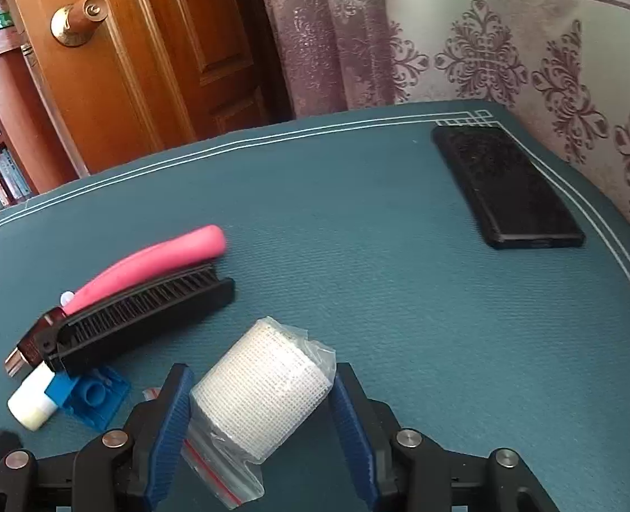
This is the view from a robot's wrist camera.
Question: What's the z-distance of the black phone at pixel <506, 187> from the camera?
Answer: around 21.7 cm

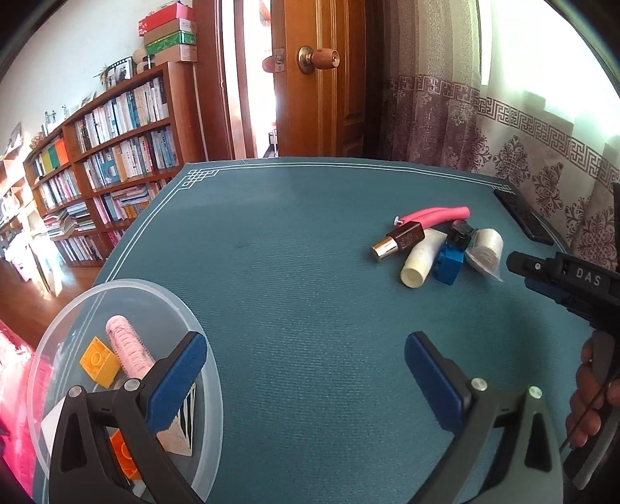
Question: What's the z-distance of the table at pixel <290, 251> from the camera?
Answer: around 24.6 cm

